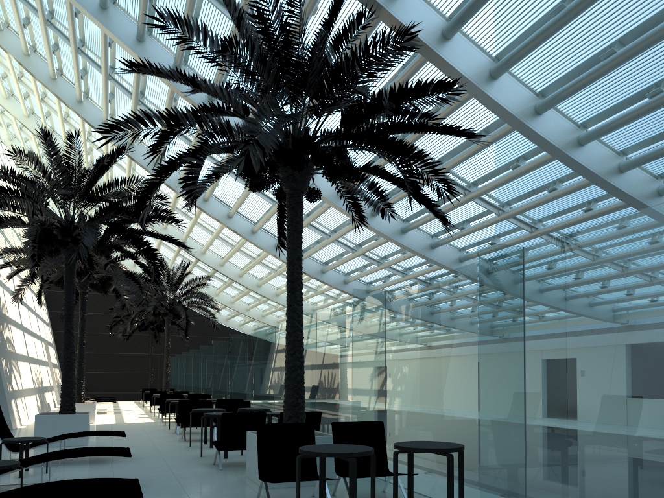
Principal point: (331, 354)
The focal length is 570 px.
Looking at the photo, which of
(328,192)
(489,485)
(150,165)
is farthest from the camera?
(150,165)

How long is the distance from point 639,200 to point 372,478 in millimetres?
7718

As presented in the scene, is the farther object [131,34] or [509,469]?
[131,34]

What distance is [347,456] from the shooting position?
4829mm

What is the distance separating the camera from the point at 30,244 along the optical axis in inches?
420

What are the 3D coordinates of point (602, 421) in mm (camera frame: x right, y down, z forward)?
(2105, 526, 4396)

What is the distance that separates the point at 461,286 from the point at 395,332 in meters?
1.59

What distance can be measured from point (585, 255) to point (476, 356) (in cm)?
166

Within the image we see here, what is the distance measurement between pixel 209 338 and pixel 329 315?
28861 mm

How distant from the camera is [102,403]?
31393mm

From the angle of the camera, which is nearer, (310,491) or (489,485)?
(489,485)

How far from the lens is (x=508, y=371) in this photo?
5163mm

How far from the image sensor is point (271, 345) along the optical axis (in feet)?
43.2

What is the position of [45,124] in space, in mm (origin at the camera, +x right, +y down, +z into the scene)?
(-11201, -8980, 22069)

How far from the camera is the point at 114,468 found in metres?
8.76

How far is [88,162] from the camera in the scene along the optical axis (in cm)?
2291

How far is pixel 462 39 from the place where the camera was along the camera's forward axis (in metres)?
8.57

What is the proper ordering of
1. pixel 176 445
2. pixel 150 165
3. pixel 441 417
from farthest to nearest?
pixel 150 165 > pixel 176 445 > pixel 441 417

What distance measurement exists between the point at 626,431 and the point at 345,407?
536cm

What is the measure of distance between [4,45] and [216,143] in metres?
14.6

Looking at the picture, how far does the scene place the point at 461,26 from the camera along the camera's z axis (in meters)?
8.15

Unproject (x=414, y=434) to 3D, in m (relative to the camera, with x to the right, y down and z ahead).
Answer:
(1.04, 1.00, 7.09)
